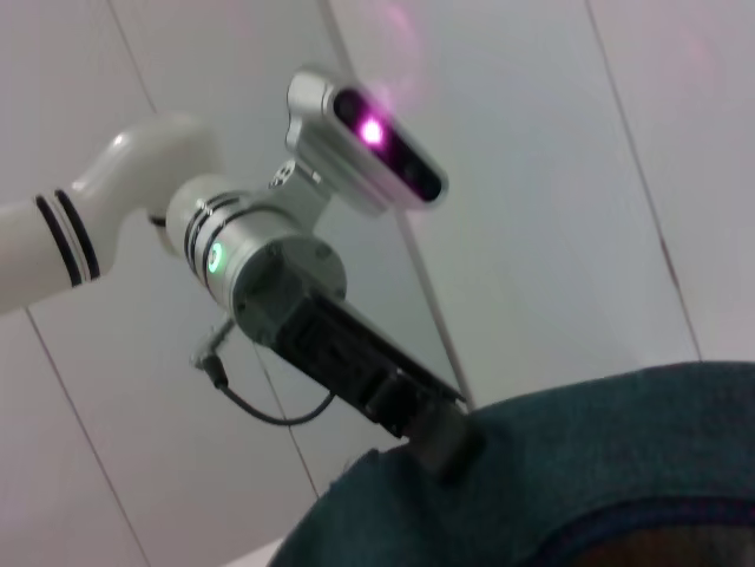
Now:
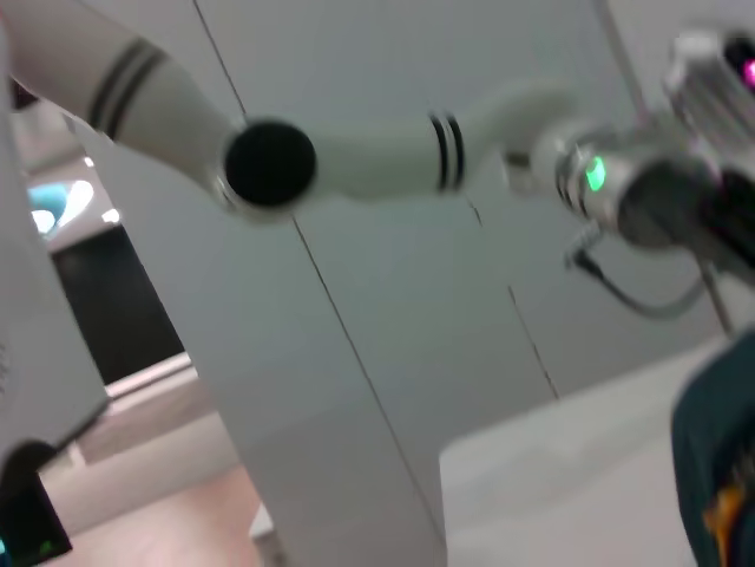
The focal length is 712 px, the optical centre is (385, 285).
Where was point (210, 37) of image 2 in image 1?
out of view
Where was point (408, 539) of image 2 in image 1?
out of view
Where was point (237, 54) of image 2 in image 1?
out of view
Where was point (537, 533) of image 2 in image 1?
out of view
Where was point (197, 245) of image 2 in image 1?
out of view
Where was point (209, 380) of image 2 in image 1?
out of view
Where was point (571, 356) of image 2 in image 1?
[330, 464]
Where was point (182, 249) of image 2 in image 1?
out of view
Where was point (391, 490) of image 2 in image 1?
out of view
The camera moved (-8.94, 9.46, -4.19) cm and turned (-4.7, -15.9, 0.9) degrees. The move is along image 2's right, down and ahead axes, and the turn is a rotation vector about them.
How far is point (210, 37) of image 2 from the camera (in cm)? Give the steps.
Match in image 1: out of view, so can't triangulate
Depth ≈ 144.2 cm
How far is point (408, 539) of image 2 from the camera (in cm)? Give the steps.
Match in image 1: out of view, so can't triangulate
Depth ≈ 165.4 cm
